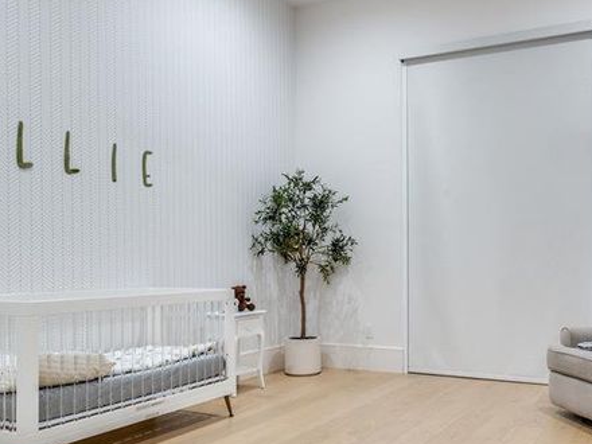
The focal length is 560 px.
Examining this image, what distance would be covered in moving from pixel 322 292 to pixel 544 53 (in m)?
2.63

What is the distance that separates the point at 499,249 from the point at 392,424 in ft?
5.69

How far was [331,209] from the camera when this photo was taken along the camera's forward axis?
16.1 feet

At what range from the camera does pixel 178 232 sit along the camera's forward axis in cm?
413

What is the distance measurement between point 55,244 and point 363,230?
2330mm

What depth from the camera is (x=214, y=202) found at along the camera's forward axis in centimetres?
443

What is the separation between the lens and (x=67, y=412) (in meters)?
2.64

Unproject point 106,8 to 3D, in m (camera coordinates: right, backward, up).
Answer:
(-1.07, -3.82, 1.24)

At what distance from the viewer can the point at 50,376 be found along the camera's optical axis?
103 inches

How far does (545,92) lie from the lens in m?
4.00

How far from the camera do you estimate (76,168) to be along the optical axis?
11.6 feet

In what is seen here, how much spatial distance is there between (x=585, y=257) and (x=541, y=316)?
1.77ft

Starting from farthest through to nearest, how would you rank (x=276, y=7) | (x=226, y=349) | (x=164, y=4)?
(x=276, y=7) → (x=164, y=4) → (x=226, y=349)

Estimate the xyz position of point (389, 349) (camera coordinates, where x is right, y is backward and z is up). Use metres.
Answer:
(0.78, -4.56, -1.06)

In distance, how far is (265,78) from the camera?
501 cm

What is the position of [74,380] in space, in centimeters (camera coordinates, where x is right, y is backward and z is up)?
(-96, -270, -72)

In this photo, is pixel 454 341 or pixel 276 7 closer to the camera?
pixel 454 341

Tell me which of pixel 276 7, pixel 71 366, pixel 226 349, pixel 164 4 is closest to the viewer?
pixel 71 366

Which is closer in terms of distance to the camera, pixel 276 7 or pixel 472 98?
pixel 472 98

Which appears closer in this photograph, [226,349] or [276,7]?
[226,349]

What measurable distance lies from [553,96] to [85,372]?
11.4 ft

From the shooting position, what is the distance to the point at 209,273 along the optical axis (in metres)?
4.33

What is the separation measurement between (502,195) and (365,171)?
123 cm
